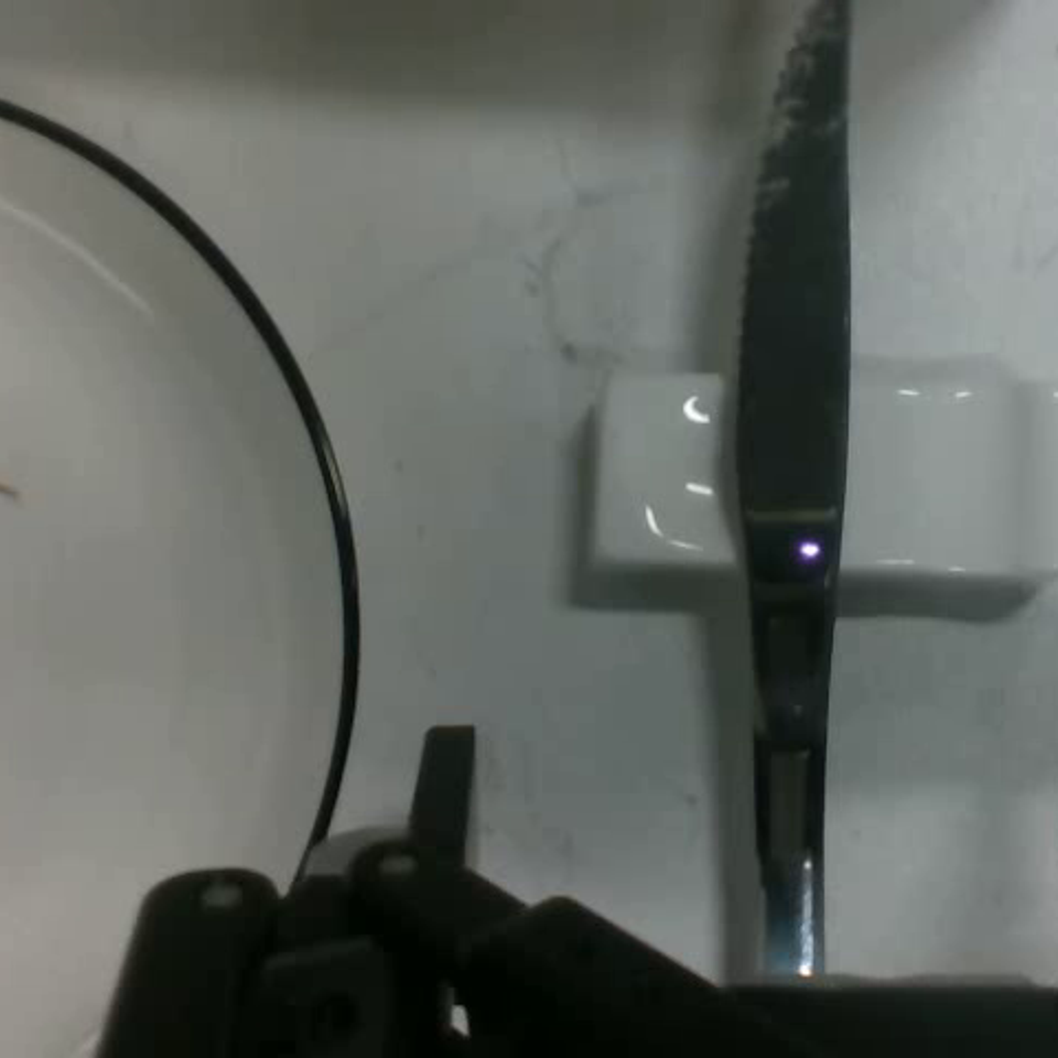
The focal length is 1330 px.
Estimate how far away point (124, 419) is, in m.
0.22
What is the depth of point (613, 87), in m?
0.23
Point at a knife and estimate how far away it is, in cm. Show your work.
Location: (796, 439)
Edge pixels: (737, 485), (845, 489)
Apparent size = √((845 − 737)² + (489 − 485)²) = 108 px
Real size ≈ 1.6 cm
Depth = focal length × real size / apparent size = 1330 × 1.6 / 108 = 19.7 cm
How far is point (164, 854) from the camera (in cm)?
21.3
